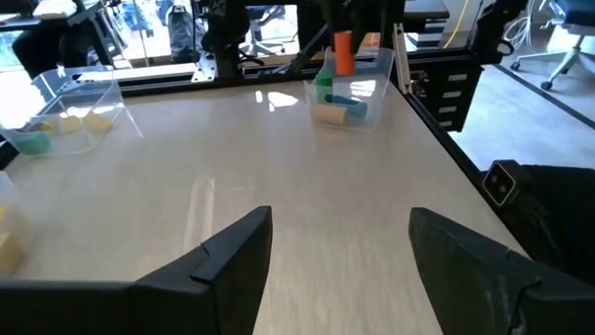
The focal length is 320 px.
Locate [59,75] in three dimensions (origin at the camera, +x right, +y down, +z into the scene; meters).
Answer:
(-0.510, -0.198, 0.684)

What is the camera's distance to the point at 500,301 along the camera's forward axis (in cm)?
6.1

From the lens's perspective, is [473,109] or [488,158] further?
[473,109]

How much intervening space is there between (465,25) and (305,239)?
3.523 metres

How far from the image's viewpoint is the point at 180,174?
1.625ft

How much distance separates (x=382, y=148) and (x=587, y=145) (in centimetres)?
196.5

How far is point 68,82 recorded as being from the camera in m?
0.696

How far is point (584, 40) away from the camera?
2.322m

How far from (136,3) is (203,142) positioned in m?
3.026

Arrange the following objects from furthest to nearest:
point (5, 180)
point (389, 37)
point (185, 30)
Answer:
point (185, 30) > point (389, 37) > point (5, 180)

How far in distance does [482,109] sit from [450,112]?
1612mm

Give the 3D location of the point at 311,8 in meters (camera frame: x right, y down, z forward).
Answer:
(0.043, -0.475, 0.946)

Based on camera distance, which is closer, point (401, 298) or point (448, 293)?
point (448, 293)

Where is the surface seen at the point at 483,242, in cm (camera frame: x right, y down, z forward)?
(4.5, 1.8, 7.6)

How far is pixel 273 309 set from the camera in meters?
0.318

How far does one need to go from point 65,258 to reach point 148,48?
309.4 centimetres

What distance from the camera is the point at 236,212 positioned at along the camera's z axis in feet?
1.395

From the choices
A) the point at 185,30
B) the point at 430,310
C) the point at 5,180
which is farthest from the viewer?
the point at 185,30

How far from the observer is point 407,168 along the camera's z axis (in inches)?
18.70

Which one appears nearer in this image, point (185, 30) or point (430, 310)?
point (430, 310)

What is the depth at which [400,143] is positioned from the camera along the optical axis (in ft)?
1.713

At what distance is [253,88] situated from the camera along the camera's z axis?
27.90 inches

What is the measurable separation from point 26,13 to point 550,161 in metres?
2.992
